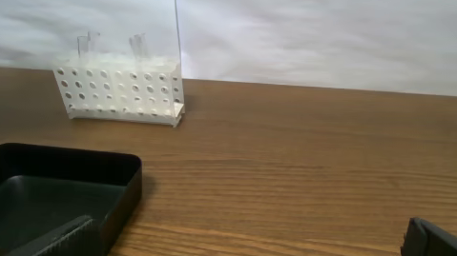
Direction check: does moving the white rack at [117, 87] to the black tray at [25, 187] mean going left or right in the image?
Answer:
left
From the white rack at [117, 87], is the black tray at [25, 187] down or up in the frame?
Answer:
down
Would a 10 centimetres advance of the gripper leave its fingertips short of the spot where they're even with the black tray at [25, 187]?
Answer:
Yep
